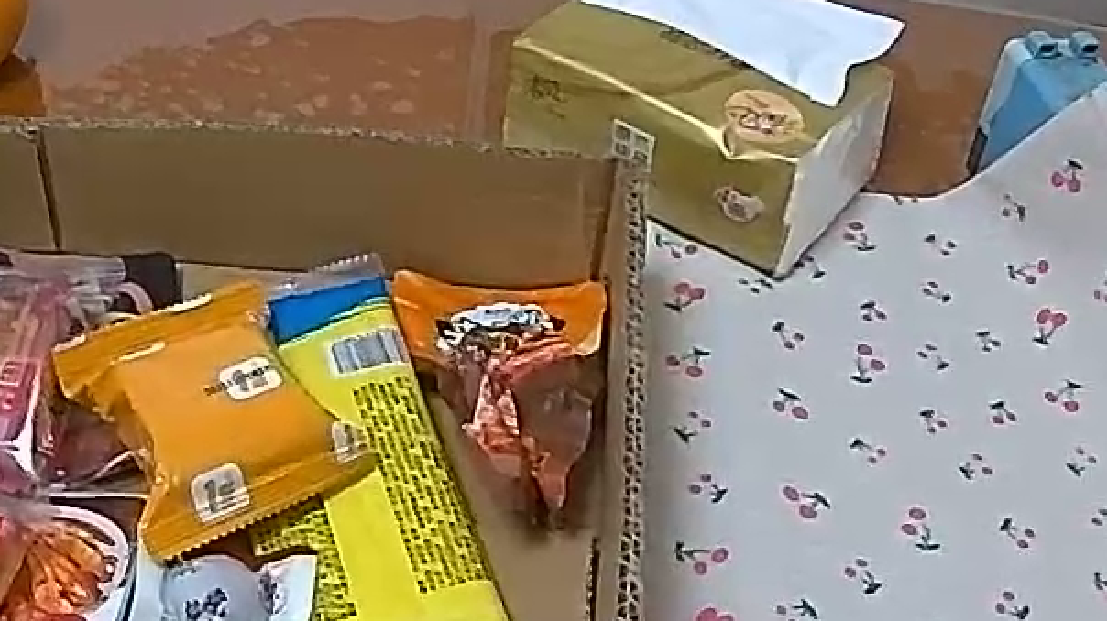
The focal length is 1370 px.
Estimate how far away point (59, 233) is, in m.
0.502
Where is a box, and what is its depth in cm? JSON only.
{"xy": [756, 169], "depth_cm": 50.0}
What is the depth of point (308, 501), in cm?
41.2
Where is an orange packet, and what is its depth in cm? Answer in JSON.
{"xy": [195, 383], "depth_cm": 40.2}
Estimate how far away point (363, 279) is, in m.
0.469
